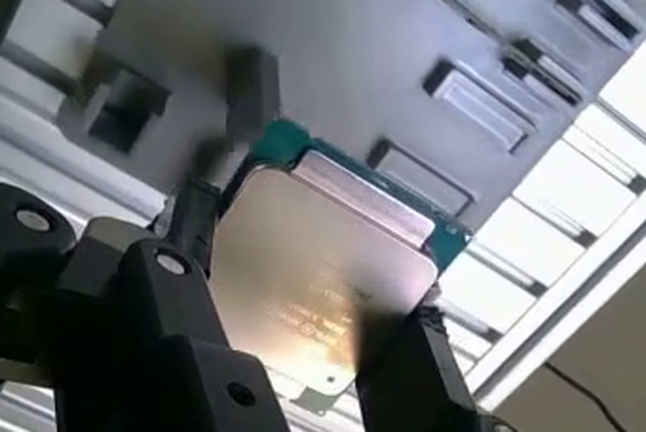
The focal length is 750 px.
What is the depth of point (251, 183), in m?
0.130
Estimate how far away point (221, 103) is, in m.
0.368
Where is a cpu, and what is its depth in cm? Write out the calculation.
Pixel: (327, 265)
Opposite edges: (223, 200), (387, 320)
Apparent size = sqrt((387 - 223)^2 + (320 - 200)^2) = 203 px
Actual size: about 3.8 cm
Distance = focal length * actual size / apparent size = 750 * 3.8 / 203 = 14.0 cm
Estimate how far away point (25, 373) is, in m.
0.104
